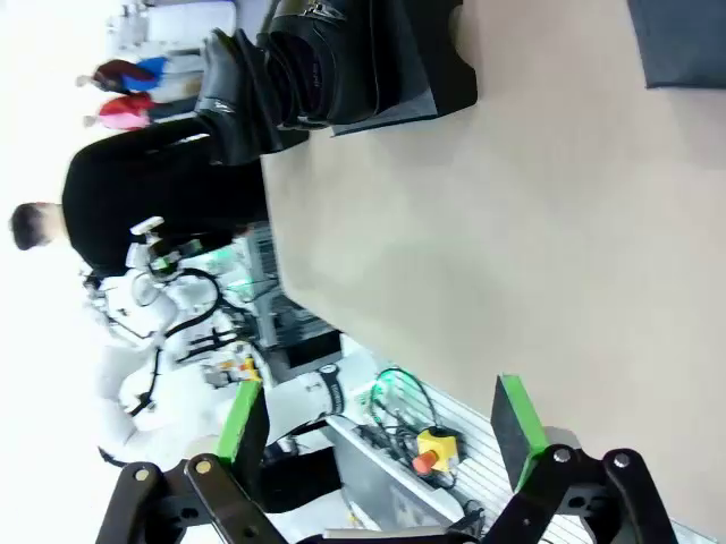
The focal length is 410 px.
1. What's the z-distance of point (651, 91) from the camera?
0.242 meters
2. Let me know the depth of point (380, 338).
0.698 meters
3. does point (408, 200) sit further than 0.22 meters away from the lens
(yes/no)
yes
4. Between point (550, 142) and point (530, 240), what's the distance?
0.103 meters
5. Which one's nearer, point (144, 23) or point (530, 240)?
point (530, 240)
